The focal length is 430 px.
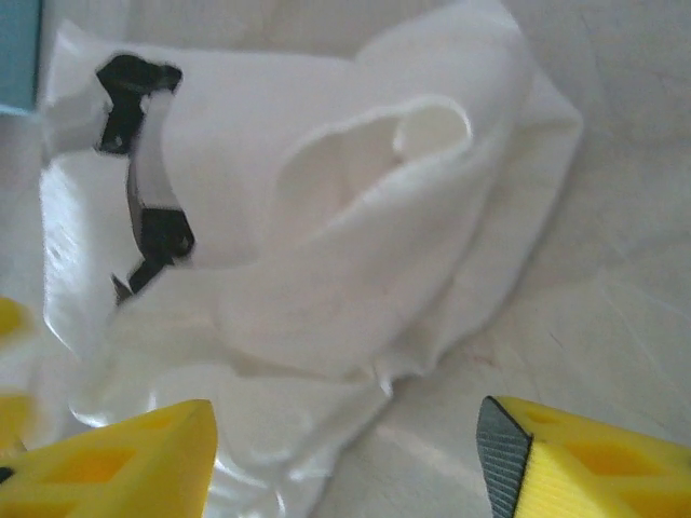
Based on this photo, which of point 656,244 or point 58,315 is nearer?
point 656,244

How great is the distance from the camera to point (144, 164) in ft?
0.748

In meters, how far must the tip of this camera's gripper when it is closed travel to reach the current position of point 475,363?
0.074

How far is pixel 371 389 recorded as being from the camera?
154mm

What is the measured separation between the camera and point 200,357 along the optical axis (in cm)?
18.1

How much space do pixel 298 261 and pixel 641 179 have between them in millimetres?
109

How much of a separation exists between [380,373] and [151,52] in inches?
8.70

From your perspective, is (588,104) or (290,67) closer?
(588,104)

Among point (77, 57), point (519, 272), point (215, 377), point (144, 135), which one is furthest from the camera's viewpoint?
point (77, 57)

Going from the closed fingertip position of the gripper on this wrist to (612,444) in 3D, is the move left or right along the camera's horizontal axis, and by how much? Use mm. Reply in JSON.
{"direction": "right", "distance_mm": 44}

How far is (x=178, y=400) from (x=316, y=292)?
7.8 cm

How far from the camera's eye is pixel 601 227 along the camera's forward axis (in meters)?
0.127

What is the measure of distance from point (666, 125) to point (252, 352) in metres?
0.155

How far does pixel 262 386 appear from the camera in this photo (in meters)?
0.161

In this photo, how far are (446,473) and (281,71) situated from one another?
18.1cm

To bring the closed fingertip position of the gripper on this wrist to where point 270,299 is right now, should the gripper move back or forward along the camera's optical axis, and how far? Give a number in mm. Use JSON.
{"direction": "forward", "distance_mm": 68}

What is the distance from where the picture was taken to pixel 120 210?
24.4 centimetres

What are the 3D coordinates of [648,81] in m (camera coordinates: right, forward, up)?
(0.088, 0.120, 0.051)

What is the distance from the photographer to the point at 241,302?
169 millimetres

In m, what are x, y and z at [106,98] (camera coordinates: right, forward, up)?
(-0.140, 0.251, 0.097)

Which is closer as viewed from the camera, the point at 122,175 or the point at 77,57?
the point at 122,175

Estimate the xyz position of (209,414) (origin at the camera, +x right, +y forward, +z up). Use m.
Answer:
(-0.028, 0.092, -0.034)

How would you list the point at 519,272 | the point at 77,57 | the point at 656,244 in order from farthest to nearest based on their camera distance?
the point at 77,57
the point at 519,272
the point at 656,244

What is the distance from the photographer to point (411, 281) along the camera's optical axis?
0.148 metres

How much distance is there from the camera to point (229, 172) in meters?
0.192

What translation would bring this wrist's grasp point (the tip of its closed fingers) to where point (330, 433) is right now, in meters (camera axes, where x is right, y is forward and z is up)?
(-0.005, 0.074, -0.033)
